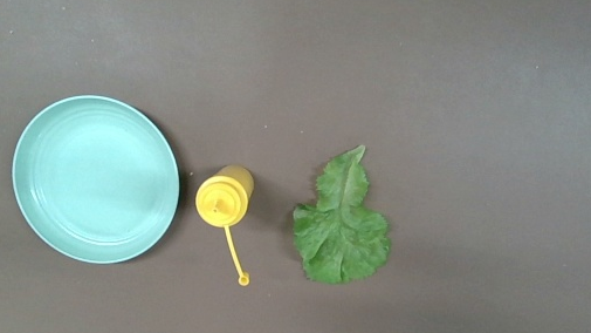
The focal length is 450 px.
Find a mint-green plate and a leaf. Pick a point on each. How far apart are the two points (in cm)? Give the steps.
Mint-green plate: pixel (94, 165), depth ≈ 54.5 cm
Leaf: pixel (342, 242), depth ≈ 55.5 cm
Offset across the image ≈ 31.4 cm
Depth offset = 55.5 - 54.5 = 1.0 cm
Distance = sqrt(offset across the image^2 + depth offset^2) = sqrt(31.4^2 + 1.0^2) = 31.4 cm
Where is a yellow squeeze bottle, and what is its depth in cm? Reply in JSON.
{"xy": [225, 195], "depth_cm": 40.2}
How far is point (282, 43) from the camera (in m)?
0.515
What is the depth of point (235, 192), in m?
0.404
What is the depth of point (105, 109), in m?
0.523
